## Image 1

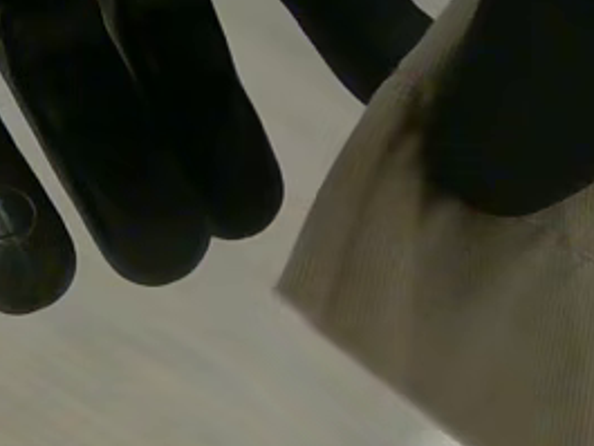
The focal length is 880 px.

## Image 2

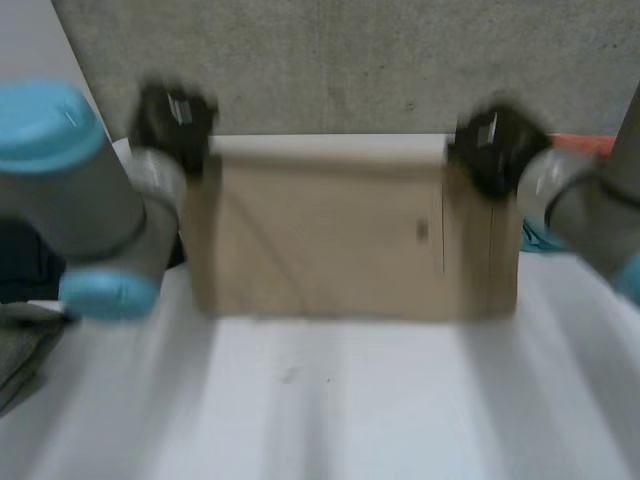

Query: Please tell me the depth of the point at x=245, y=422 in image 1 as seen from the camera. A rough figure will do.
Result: The depth of the point at x=245, y=422 in image 1 is 61 cm.
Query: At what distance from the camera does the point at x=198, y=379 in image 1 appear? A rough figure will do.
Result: In camera coordinates, the point at x=198, y=379 in image 1 has a depth of 61 cm.
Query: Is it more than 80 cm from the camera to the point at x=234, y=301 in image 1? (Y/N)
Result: N
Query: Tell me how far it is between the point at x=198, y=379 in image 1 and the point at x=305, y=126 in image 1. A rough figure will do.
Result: A string stretched from the point at x=198, y=379 in image 1 to the point at x=305, y=126 in image 1 would measure 19 cm.
